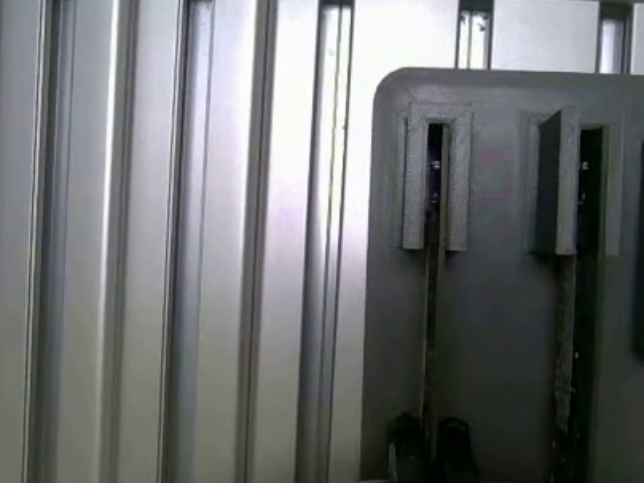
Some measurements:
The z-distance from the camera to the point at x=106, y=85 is 7.3 inches.
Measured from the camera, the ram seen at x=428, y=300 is 6.4 inches away.
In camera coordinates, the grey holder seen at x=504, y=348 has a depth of 6.5 inches.
